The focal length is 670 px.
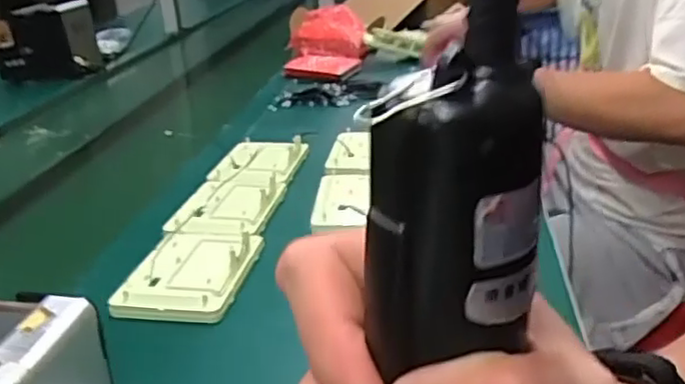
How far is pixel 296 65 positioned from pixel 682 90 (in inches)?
28.31

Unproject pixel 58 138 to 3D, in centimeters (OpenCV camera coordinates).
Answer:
(-46.0, -8.7, 108.1)

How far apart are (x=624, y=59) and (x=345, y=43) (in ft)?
1.87

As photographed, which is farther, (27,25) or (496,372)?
(27,25)

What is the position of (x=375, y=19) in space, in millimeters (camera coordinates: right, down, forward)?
(75, -397, 1532)

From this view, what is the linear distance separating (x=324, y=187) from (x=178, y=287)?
253mm

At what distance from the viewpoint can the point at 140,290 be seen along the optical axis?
56.6 centimetres

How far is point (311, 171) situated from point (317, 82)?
0.36 m

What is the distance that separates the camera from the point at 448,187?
0.449 ft

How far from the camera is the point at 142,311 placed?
0.55m

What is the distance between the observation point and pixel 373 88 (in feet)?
3.78

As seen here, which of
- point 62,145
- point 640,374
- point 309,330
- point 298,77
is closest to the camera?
point 309,330

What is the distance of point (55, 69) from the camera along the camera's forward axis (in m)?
1.37

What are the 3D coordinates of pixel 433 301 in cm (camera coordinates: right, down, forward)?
(2.0, 2.5, 15.0)

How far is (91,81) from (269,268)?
2.892 feet

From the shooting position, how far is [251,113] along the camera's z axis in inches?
41.00

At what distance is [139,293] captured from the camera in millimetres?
563

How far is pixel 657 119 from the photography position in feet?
2.51

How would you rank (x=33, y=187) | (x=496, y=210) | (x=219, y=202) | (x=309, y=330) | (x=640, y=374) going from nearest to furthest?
(x=496, y=210) → (x=309, y=330) → (x=640, y=374) → (x=219, y=202) → (x=33, y=187)

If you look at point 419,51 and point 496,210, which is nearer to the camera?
point 496,210

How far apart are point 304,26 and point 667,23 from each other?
2.410ft

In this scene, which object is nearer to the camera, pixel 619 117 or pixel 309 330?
pixel 309 330

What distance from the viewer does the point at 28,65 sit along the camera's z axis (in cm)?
138.2
